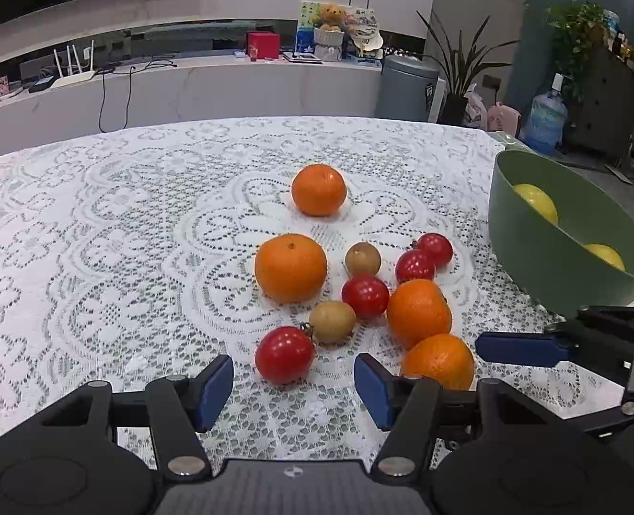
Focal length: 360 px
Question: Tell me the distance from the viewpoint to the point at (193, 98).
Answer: around 134.6cm

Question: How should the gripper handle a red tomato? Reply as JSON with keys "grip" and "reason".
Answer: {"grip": "gentle, from both sides", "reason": "it is soft and could be crushed"}

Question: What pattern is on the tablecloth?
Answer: Floral lace

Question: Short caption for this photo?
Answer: Robot grippers facing fruit on a table

